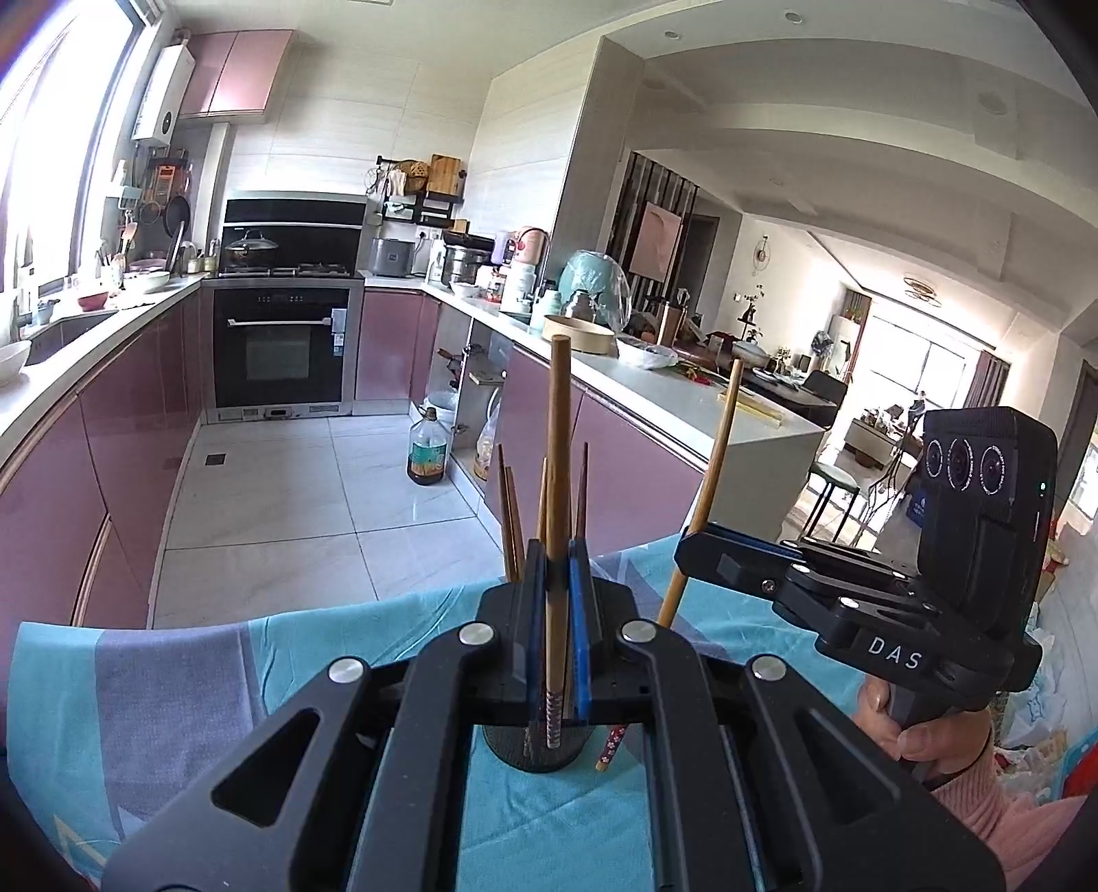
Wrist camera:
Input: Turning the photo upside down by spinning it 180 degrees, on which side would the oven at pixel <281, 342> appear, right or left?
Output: right
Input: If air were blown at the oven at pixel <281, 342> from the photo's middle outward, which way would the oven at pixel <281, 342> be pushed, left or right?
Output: left
